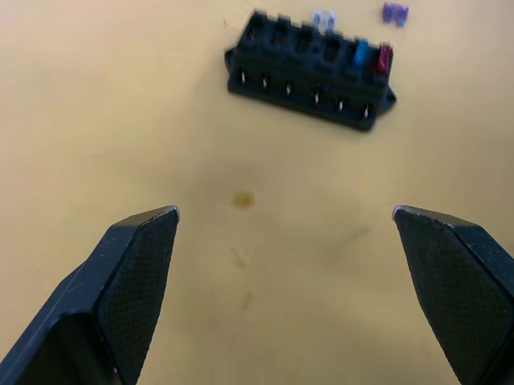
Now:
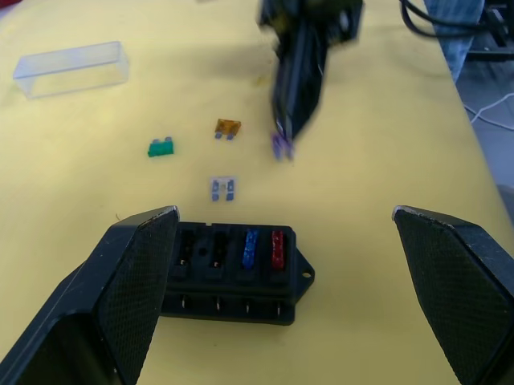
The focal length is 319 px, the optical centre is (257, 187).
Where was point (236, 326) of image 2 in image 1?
[322, 125]
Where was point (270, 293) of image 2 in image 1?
[368, 92]
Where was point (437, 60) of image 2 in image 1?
out of view
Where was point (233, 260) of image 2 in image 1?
[342, 61]
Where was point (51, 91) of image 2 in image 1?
out of view
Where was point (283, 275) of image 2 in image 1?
[384, 79]
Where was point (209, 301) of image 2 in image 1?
[309, 94]
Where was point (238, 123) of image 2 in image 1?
out of view
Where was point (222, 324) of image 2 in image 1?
[311, 121]
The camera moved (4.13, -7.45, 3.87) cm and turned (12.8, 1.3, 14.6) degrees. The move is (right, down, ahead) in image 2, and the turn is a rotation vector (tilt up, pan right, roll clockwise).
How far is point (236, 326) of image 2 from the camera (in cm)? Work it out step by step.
Match in image 1: (322, 125)
Lens distortion: small
Corrected for the turn = (322, 125) rotated by (-12.8, -1.3, -14.6) degrees = (305, 183)
Shift in y = 183 - 326 = -143 px
Pixels from centre = 183 - 187 = -4 px
Depth = (focal length * move down - pixels from centre * move ahead) / shift = (319 * (-7.45) - (-4) * 3.87) / (-143) = (-2376.55 - (-15.48)) / (-143) = -2361.07 / (-143) = 16.5 cm
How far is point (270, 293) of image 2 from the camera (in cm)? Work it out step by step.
Match in image 1: (368, 92)
Lens distortion: small
Corrected for the turn = (368, 92) rotated by (-12.8, -1.3, -14.6) degrees = (338, 143)
Shift in y = 143 - 293 = -150 px
Pixels from centre = 143 - 187 = -44 px
Depth = (focal length * move down - pixels from centre * move ahead) / shift = (319 * (-7.45) - (-44) * 3.87) / (-150) = (-2376.55 - (-170.28)) / (-150) = -2206.27 / (-150) = 14.7 cm
